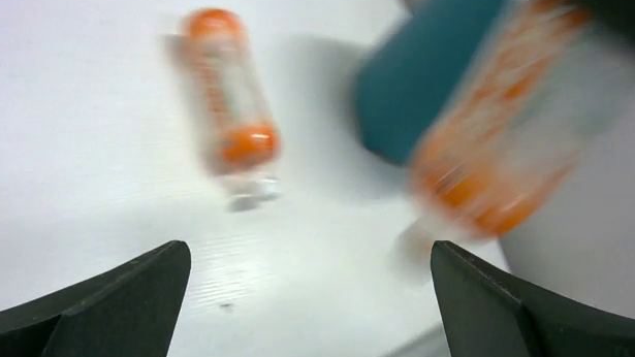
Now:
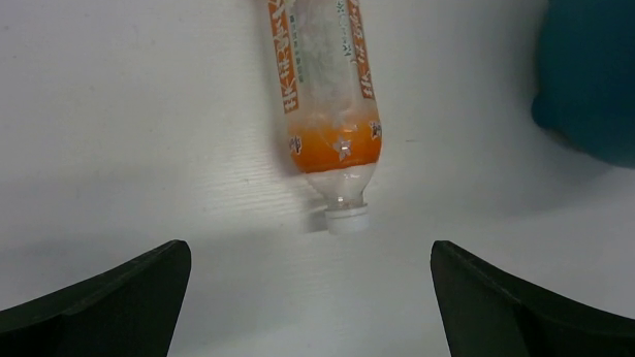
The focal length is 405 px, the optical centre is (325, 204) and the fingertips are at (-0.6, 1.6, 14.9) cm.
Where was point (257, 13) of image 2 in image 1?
[186, 79]
